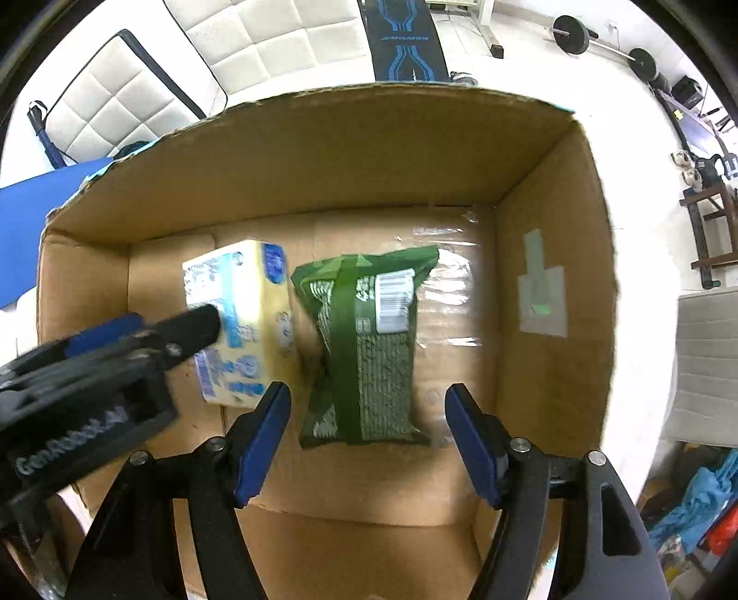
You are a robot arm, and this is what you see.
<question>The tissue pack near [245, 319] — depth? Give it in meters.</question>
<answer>0.122 meters</answer>
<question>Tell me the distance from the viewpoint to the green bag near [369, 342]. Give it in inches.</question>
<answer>4.4 inches</answer>
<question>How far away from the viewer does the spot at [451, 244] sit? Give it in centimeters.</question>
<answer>15.3 centimeters</answer>
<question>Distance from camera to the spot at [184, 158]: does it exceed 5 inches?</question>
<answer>no</answer>
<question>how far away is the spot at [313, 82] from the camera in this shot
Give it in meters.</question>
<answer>0.474 meters</answer>
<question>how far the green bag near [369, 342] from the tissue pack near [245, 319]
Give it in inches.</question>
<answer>2.3 inches</answer>
